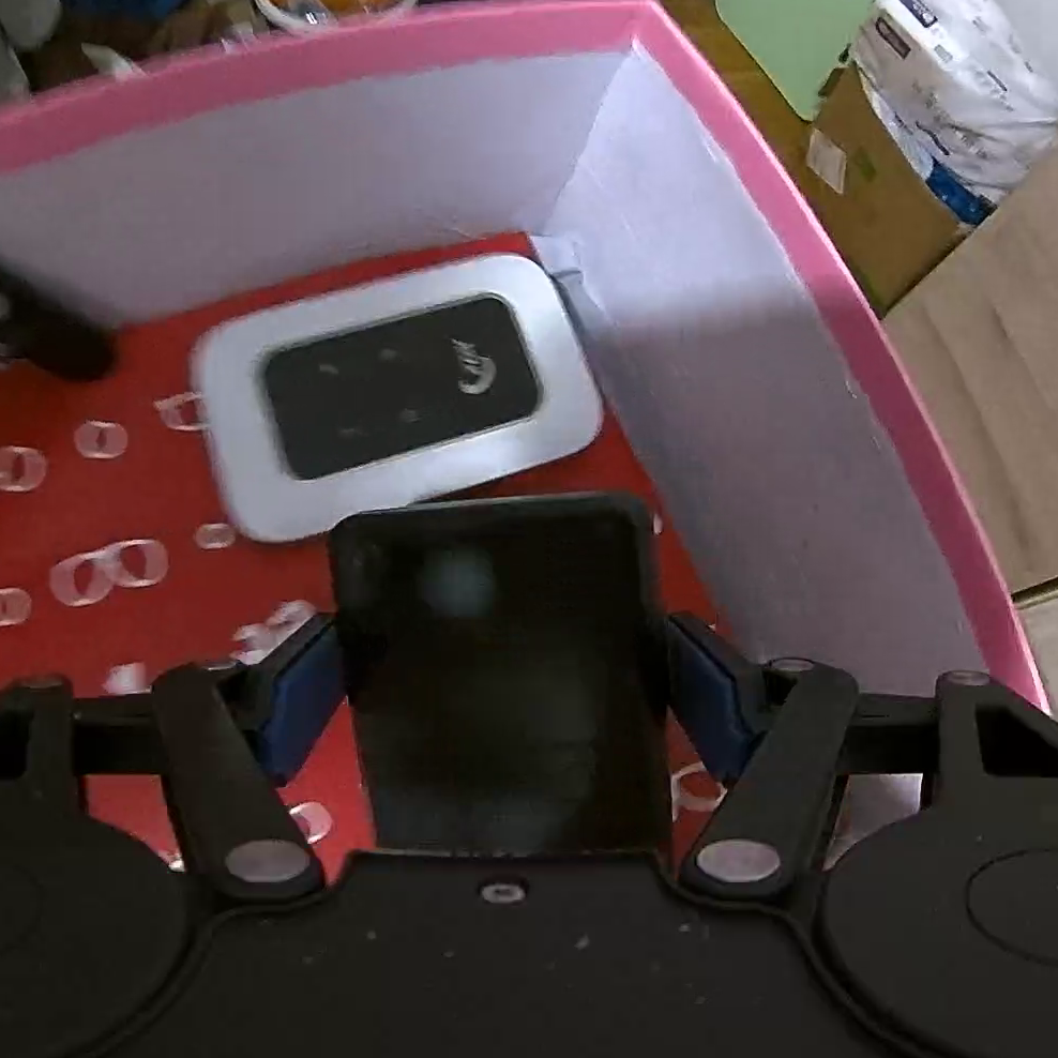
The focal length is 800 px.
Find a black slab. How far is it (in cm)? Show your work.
Position in the image: (503, 673)
Edge pixels: (346, 687), (663, 671)
Size in pixels = √((663 - 346)² + (687 - 671)²) = 317 px
True size ≈ 5.1 cm
Depth = focal length · true size / size in pixels = 800 · 5.1 / 317 = 12.9 cm
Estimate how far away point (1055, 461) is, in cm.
83.5
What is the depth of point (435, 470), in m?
0.21
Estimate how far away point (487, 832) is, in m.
0.12
